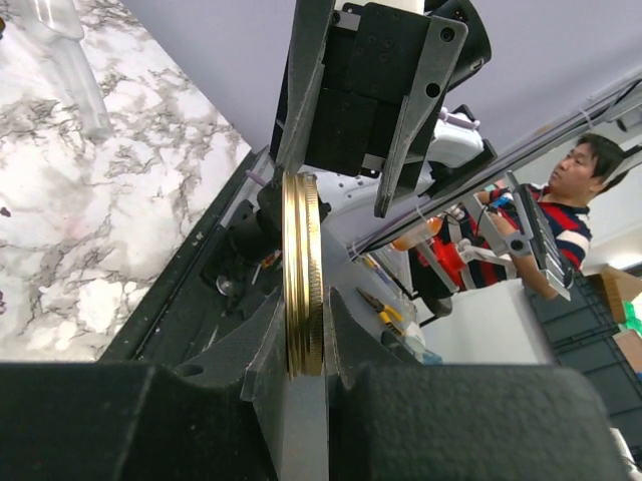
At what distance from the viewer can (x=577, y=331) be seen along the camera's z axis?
86.06 inches

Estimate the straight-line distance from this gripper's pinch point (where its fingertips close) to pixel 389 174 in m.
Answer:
0.07

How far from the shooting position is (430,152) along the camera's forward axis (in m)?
0.48

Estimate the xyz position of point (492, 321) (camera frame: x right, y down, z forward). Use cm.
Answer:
(109.3, 49.3, 255.0)

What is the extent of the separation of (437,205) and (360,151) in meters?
0.58

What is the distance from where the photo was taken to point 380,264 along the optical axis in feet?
3.30

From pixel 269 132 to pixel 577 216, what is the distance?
4.292 feet

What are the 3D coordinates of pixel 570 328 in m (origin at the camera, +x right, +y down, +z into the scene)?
(1.396, 0.469, 2.210)

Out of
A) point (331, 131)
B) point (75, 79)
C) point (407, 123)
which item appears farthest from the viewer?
point (75, 79)

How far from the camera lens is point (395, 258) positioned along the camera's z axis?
1137 millimetres

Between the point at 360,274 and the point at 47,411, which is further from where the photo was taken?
the point at 360,274

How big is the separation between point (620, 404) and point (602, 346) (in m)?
0.29

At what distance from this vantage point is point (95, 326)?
0.35 metres

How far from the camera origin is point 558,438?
30mm

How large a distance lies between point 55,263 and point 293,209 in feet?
1.05

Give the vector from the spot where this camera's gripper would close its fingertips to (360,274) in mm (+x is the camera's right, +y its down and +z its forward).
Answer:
(87, 45, 728)

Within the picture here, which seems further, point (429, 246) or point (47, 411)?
point (429, 246)

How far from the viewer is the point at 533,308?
7.973 ft

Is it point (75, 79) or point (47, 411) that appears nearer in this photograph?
point (47, 411)

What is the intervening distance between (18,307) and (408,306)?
0.87 metres

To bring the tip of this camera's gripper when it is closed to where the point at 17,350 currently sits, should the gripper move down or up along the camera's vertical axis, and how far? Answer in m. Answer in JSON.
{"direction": "down", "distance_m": 0.061}

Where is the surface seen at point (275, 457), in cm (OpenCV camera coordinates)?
(-1.2, 5.1, 9.5)

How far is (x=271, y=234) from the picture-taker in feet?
1.74

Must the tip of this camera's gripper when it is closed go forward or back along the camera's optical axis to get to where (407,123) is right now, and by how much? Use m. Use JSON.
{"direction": "forward", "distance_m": 0.052}

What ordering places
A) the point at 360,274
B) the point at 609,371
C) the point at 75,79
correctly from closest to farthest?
the point at 75,79 → the point at 360,274 → the point at 609,371

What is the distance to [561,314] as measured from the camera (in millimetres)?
2272

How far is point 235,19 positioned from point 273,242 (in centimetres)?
41.5
